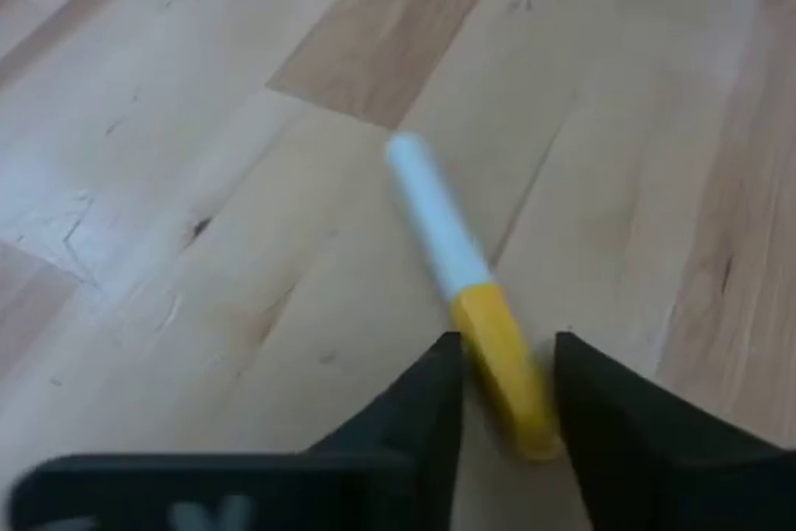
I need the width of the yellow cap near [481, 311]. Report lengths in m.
0.010 metres
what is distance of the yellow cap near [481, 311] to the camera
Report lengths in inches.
3.8 inches
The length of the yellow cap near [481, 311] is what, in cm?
3.7 centimetres
